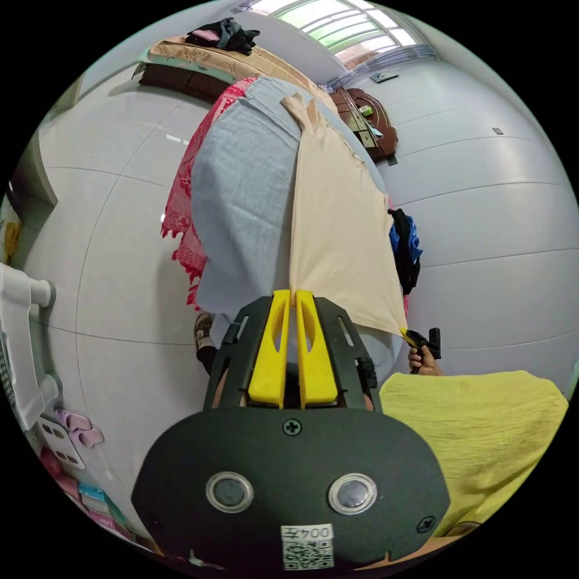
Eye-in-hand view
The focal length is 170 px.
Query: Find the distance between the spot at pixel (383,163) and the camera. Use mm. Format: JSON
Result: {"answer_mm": 1453}
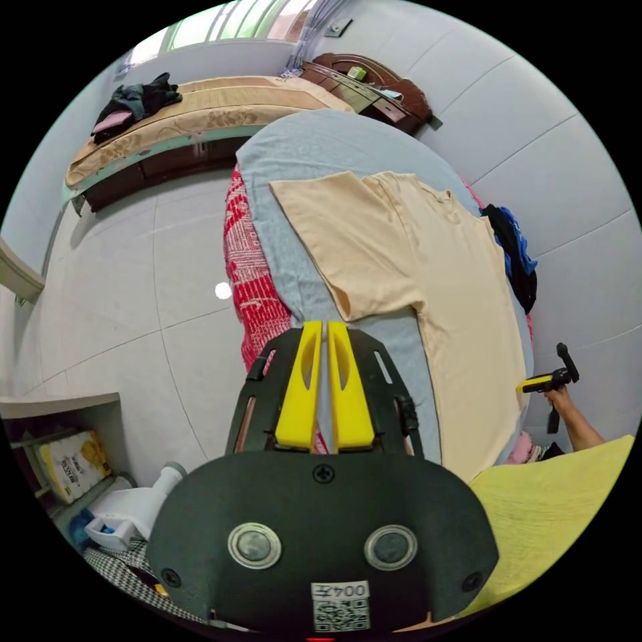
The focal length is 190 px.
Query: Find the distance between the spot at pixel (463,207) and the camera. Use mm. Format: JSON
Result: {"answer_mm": 538}
